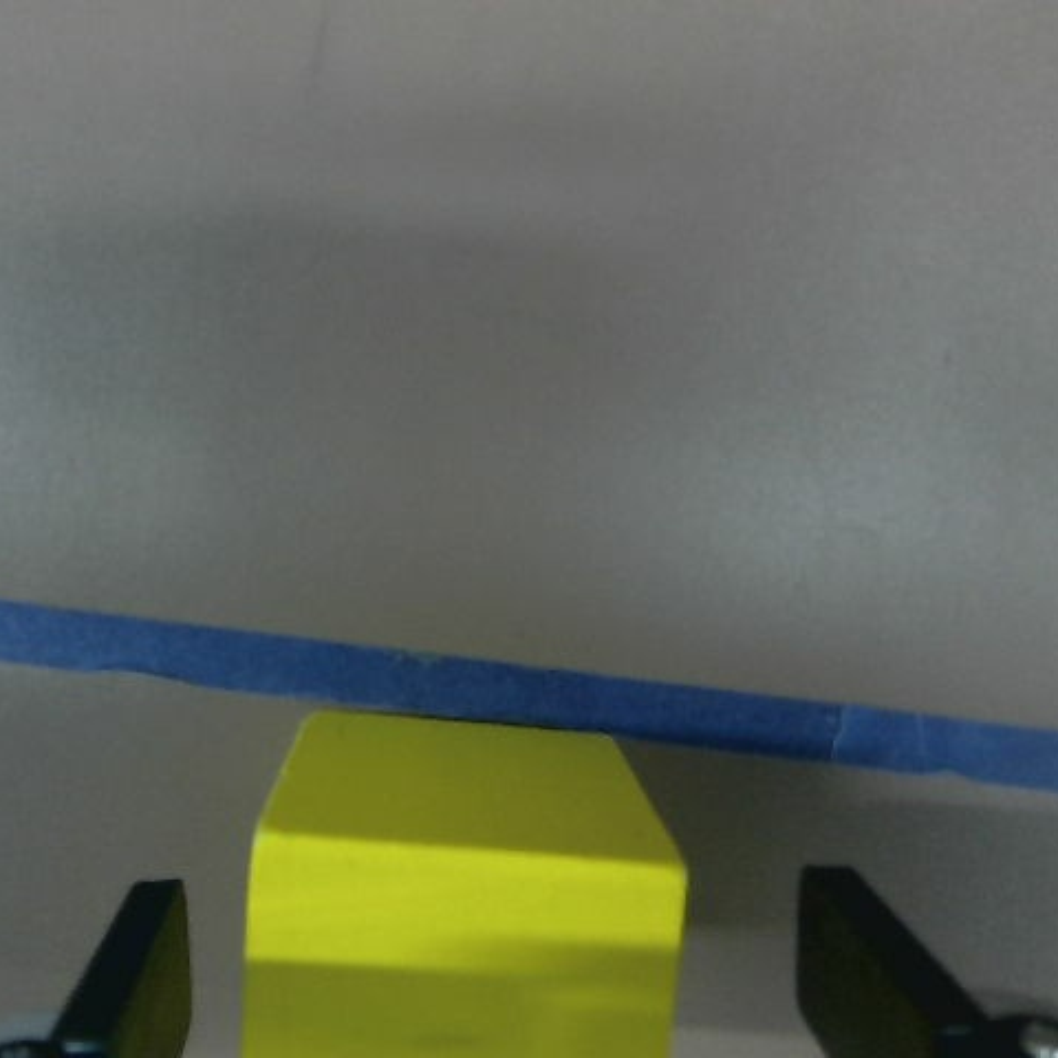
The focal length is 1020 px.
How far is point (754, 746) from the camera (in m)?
0.174
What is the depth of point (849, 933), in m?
0.128
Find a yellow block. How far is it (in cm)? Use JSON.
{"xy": [466, 893], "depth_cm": 12.2}
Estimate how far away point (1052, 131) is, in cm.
16.5
